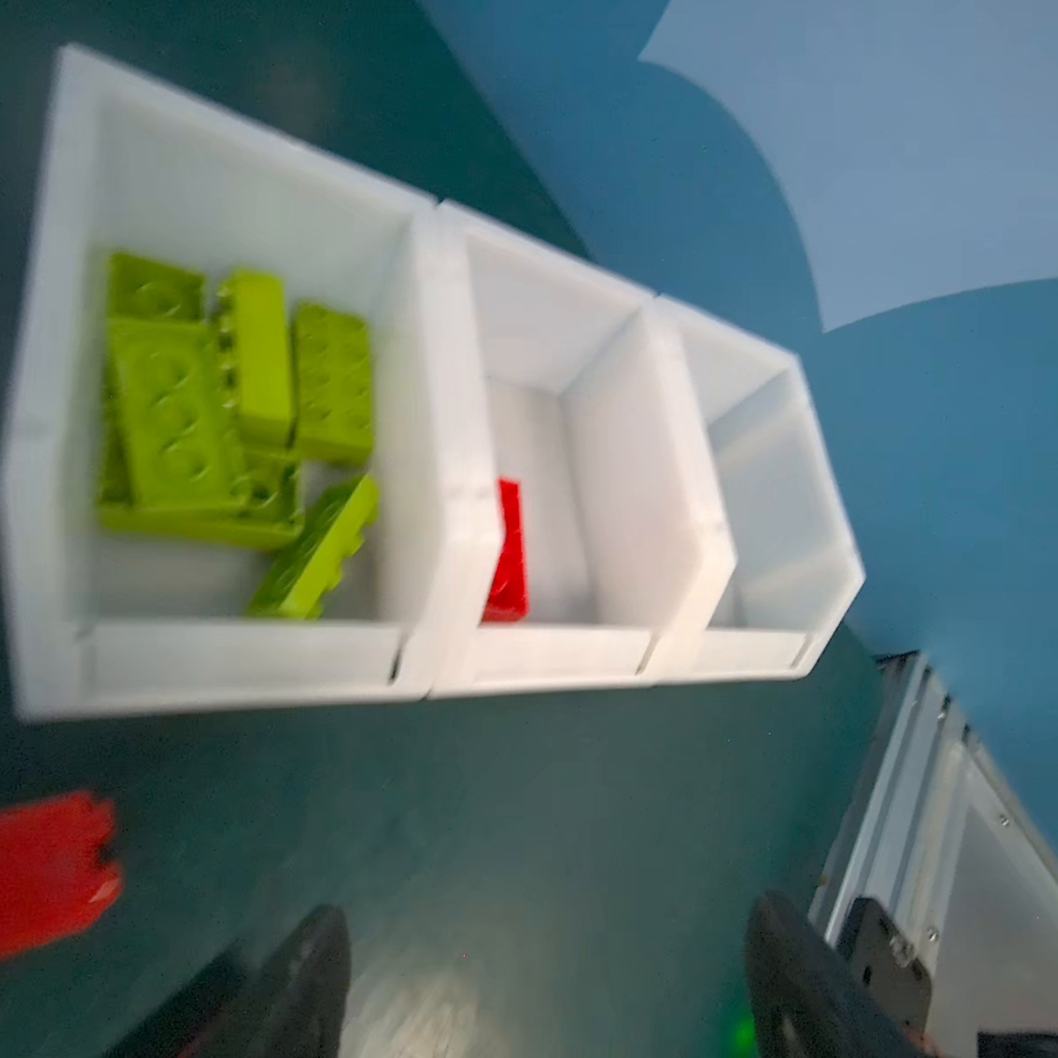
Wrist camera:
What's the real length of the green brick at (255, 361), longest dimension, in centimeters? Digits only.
6.5
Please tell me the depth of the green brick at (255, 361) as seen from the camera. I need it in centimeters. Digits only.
22.0
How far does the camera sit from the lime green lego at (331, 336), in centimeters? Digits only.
25.4
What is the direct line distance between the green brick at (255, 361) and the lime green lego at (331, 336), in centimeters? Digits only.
4.4
